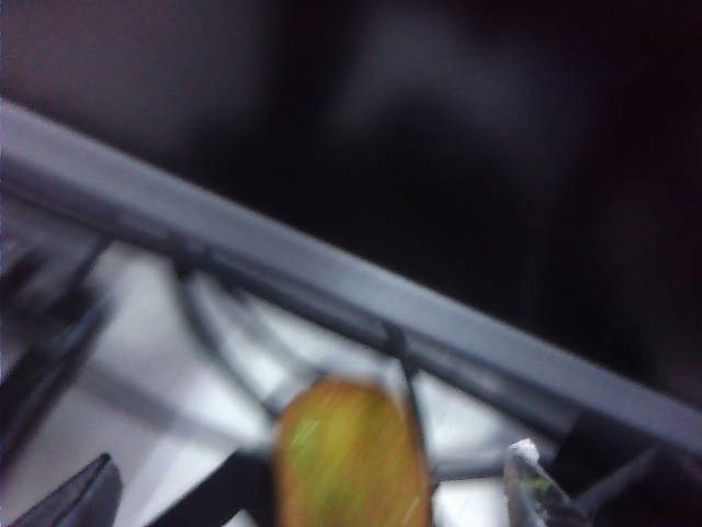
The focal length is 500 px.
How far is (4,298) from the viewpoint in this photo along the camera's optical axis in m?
0.172

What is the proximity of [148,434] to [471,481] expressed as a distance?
14.9 cm

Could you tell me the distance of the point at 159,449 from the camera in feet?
0.673

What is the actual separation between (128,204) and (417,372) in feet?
0.611

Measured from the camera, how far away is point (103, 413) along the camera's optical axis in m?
0.205

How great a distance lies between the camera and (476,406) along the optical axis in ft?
0.856

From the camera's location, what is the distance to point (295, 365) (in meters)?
0.242

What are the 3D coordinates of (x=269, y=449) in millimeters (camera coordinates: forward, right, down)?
(217, -38, 81)

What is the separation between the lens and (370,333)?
254mm

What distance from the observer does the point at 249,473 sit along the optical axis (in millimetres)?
209

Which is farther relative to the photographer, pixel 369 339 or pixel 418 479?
pixel 369 339

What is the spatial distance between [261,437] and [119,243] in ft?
0.381

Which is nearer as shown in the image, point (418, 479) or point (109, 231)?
point (418, 479)

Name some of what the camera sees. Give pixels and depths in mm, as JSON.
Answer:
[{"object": "kiwi", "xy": [351, 456], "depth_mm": 173}]

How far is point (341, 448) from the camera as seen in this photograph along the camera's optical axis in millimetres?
174

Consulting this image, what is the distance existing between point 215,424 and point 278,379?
0.034 m

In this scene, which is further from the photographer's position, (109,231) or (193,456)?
(109,231)

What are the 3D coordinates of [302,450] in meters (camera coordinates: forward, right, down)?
(0.175, -0.019, 0.066)
